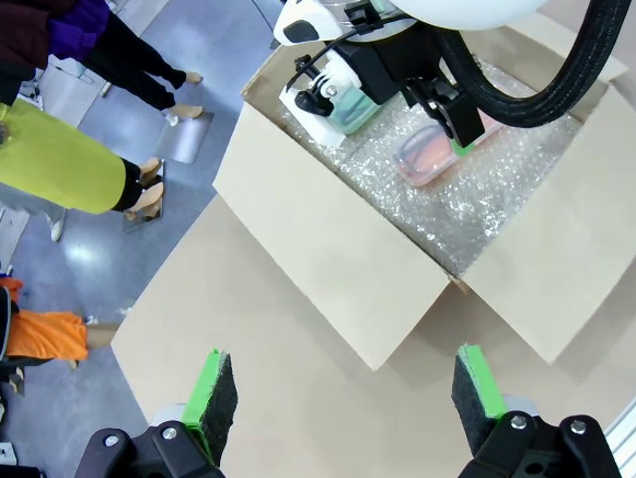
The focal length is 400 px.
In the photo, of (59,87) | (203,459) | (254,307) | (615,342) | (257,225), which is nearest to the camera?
(203,459)

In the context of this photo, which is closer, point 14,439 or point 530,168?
point 530,168

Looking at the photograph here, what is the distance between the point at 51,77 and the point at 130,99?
234.7cm

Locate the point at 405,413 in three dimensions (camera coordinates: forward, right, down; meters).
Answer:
(0.408, 0.098, 0.196)

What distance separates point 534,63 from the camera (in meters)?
0.366

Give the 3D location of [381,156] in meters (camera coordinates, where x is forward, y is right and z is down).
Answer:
(0.482, 0.079, -0.103)

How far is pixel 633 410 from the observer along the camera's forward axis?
0.291m

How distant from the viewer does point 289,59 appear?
1.670 feet

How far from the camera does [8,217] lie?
327.6cm

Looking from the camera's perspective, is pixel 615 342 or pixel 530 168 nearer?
pixel 615 342

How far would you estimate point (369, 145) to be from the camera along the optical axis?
0.493m

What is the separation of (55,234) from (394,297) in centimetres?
296.3

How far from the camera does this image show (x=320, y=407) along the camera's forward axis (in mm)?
456

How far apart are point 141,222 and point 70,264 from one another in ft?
2.708

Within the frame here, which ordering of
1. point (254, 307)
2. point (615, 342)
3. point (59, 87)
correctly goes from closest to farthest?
point (615, 342), point (254, 307), point (59, 87)

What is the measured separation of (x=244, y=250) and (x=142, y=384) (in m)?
0.303

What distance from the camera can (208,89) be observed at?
211.6cm

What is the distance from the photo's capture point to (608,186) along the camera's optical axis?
0.938ft

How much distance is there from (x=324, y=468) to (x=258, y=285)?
25.8 cm

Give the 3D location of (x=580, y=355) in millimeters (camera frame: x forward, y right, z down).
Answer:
(336, 273, 120)

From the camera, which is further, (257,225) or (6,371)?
(6,371)

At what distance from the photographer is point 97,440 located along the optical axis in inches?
3.27

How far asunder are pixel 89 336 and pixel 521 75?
180.0cm
